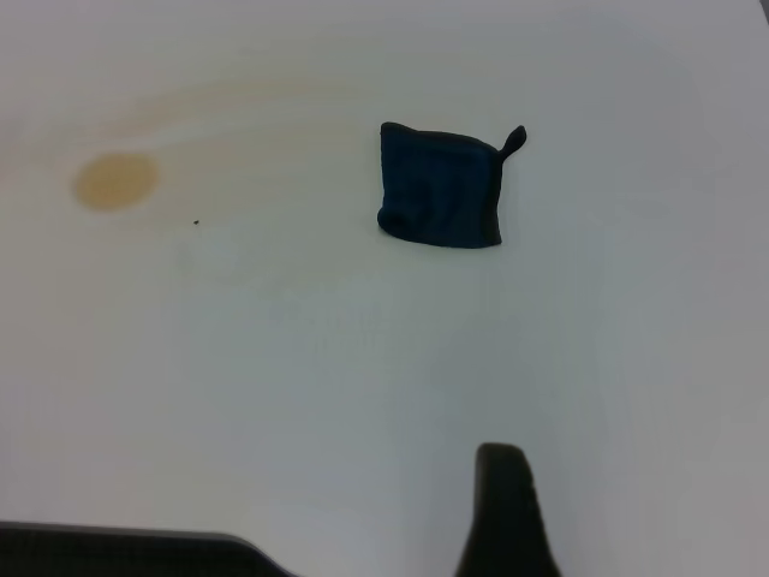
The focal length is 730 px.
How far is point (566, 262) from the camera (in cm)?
56.9
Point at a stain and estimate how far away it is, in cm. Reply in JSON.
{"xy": [115, 180], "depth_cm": 61.6}
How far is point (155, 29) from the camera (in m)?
0.720
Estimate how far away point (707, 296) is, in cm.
55.1
